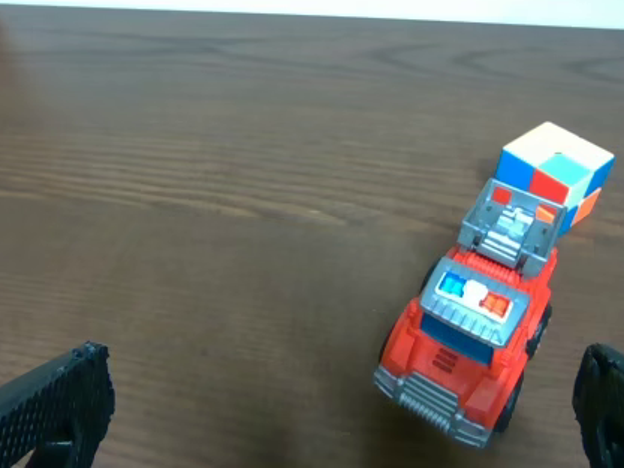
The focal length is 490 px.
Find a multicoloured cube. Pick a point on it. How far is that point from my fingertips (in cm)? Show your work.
Where the fingertips would meet: at (330, 371), depth ≈ 9.5 cm
Multicoloured cube: at (552, 163), depth ≈ 29.4 cm
Ahead = object depth − fingertip depth = 29.4 − 9.5 = 19.9 cm
Right of the fingertips ≈ 13.3 cm
Down from the fingertips ≈ -5.6 cm
Straight-line distance = √(ahead² + right² + down²) = √(19.9² + 13.3² + (-5.6)²) = 24.6 cm
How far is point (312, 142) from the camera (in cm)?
39.7
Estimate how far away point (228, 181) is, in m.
0.36
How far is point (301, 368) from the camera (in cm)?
25.2
